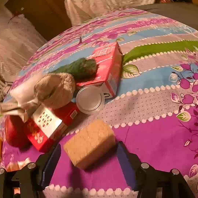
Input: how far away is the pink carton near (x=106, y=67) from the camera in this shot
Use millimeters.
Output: 159 mm.
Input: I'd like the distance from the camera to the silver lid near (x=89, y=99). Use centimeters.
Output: 15.9 cm.
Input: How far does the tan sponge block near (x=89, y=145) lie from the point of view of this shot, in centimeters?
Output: 10.6 cm.
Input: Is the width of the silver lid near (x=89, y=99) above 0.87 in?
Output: Yes.
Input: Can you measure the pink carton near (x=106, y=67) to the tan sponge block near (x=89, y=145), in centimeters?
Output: 11.8 cm.
